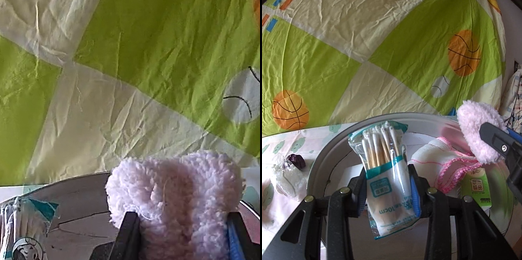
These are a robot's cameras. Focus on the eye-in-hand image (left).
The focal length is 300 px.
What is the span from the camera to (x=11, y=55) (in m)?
0.353

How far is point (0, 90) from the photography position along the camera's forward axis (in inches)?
14.81

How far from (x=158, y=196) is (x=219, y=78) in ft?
0.809

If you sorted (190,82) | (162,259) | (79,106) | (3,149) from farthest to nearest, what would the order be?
(3,149), (79,106), (190,82), (162,259)

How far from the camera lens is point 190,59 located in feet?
1.116

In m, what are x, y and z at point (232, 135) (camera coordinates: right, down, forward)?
(0.128, 0.007, 0.357)

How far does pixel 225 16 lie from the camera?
0.311 metres

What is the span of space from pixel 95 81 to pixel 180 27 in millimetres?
122

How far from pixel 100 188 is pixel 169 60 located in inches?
6.65

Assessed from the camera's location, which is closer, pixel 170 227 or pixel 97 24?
pixel 170 227

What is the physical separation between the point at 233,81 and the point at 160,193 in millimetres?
247

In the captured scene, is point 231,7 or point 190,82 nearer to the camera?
point 231,7

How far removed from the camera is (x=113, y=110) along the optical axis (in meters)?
0.384

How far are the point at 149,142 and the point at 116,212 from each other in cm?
25.7

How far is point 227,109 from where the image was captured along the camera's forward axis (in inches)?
13.66

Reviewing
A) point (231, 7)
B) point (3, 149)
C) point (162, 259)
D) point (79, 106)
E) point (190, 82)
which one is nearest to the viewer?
point (162, 259)

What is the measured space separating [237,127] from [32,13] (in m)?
0.292

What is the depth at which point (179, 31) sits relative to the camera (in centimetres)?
33.0

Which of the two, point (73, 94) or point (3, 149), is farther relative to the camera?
point (3, 149)

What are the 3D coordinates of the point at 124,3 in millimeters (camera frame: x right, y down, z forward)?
(-11, -144, 317)

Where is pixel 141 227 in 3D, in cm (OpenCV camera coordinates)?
(0.4, 4.1, 12.0)

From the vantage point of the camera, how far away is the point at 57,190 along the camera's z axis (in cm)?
29.6

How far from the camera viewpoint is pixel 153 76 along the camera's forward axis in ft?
1.175
